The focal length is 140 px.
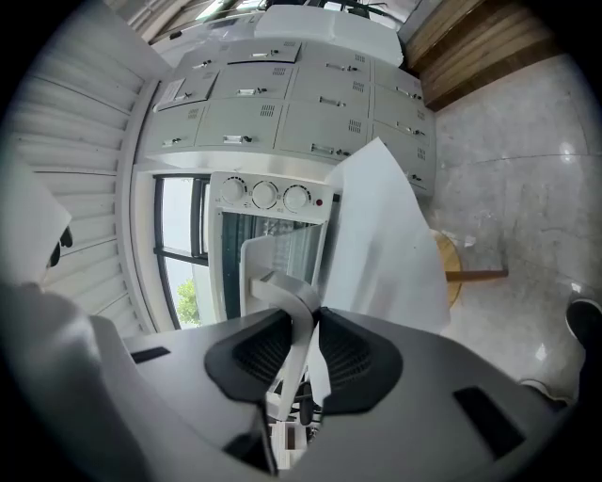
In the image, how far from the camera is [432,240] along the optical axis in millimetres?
91

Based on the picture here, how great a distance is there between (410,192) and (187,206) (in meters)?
1.965

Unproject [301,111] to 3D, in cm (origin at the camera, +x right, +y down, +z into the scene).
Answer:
(-1.3, -63.6, 57.4)

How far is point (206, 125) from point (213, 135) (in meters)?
0.083

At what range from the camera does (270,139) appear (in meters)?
0.599

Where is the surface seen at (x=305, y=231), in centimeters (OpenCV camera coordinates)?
(0.3, -1.7, 31.1)

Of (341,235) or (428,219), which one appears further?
(428,219)

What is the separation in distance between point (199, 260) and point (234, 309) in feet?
4.741

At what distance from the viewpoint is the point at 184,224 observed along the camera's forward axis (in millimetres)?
1422

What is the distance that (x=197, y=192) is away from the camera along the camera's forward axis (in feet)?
4.218

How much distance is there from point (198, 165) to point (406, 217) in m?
1.303

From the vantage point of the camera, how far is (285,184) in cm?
26.1

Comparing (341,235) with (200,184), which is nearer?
(341,235)

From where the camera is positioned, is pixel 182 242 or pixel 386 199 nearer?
pixel 386 199

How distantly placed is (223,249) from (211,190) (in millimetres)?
127

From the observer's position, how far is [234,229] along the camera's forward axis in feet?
0.946

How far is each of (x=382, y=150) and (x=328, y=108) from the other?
2.248ft

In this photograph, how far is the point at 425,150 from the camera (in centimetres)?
64.0

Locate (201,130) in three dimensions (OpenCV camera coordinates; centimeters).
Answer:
(-54.8, -58.2, 55.6)

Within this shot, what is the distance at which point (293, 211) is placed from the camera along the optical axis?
272 millimetres

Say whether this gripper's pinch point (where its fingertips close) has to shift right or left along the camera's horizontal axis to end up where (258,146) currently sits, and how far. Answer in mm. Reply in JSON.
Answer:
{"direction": "left", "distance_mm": 214}

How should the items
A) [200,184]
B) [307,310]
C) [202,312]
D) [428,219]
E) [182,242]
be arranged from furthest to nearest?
[202,312] > [182,242] > [200,184] > [428,219] > [307,310]

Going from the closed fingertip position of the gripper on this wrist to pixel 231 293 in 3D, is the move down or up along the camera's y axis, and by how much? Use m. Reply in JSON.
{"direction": "down", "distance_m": 0.084}

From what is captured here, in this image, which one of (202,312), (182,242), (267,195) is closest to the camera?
(267,195)

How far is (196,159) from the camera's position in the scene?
725 mm

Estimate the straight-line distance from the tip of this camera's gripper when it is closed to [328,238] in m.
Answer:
0.244

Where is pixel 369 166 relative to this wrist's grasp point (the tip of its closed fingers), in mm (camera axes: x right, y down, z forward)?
(109, -167, 91)
